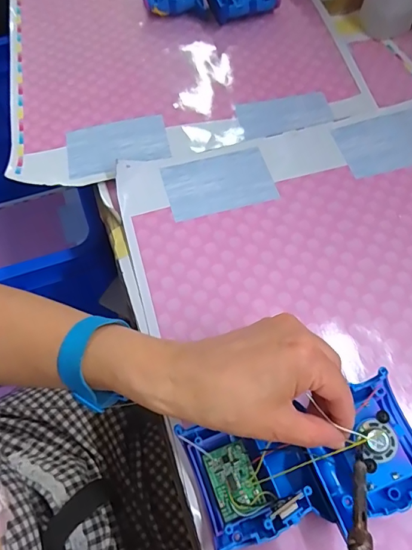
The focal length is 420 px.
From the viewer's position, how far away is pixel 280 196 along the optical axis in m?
0.422

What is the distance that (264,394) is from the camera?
0.766ft

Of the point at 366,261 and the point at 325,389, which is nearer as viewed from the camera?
the point at 325,389

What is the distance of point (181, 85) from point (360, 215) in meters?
0.262

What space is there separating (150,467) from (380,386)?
0.273m

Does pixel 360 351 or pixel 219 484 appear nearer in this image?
pixel 219 484

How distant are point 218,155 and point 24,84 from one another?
0.861ft

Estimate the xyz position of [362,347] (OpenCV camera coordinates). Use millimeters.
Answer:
(130, 60, 345)

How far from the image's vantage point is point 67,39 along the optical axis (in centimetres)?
53.5

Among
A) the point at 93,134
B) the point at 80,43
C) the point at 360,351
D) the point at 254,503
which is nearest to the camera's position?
the point at 254,503

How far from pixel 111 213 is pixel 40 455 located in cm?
24.7

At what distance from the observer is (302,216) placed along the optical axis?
408 mm

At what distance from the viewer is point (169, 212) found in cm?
41.2

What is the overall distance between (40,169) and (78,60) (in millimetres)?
179

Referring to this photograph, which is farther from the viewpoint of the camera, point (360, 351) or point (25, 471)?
point (25, 471)

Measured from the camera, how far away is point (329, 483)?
0.289 metres

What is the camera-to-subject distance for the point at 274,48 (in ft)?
1.728

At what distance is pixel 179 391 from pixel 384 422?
0.145 meters

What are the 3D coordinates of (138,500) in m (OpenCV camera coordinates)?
(-0.070, 0.233, 0.438)

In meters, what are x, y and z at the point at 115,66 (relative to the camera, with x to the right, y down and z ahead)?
(-0.113, -0.261, 0.514)

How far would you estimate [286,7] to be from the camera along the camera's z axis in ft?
1.805

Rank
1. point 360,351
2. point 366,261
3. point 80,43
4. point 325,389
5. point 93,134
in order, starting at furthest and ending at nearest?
point 80,43, point 93,134, point 366,261, point 360,351, point 325,389

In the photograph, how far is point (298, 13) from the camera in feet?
1.789
